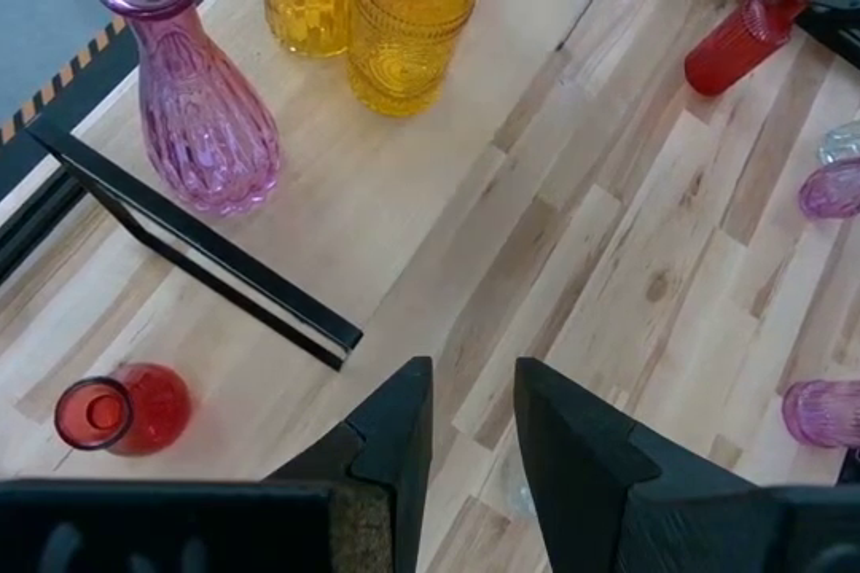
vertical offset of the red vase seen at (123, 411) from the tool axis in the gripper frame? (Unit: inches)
down 4.7 in
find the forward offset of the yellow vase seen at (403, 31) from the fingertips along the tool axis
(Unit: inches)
roughly 7.7 in
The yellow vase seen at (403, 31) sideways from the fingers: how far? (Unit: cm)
left 2.6 cm
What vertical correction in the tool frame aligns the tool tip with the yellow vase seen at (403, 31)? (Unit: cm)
up 9.1 cm
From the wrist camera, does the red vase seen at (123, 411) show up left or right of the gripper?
left
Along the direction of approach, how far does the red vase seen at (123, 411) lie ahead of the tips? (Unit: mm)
roughly 172 mm
